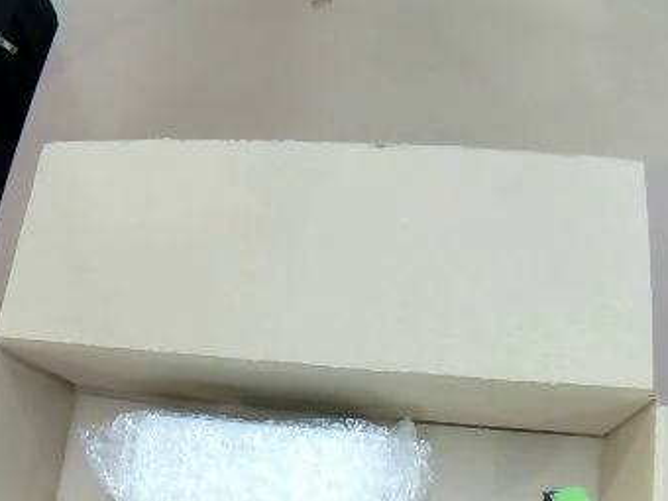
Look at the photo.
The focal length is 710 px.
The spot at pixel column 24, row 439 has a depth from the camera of 39 centimetres.
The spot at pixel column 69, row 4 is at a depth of 61 centimetres.
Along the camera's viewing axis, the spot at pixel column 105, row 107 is 55 centimetres out.
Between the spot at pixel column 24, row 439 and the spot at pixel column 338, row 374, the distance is 20 centimetres.
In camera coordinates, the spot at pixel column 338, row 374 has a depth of 34 centimetres.
